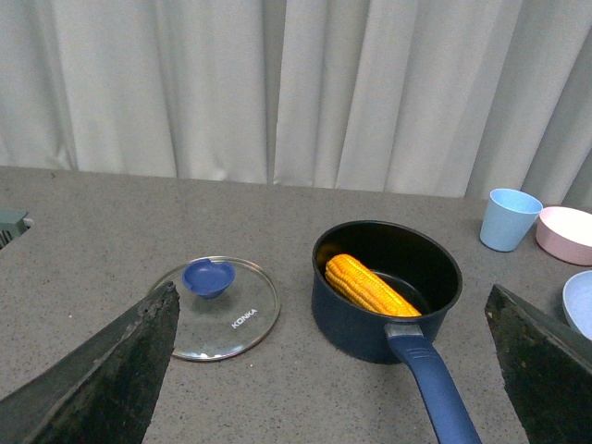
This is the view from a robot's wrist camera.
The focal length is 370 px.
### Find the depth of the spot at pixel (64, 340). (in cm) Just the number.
40.8

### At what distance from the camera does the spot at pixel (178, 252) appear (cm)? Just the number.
55.0

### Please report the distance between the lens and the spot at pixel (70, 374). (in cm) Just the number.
6.6

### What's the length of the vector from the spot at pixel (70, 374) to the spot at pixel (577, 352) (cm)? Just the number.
9.6

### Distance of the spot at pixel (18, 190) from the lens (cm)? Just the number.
67.3

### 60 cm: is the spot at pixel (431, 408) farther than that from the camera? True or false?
False

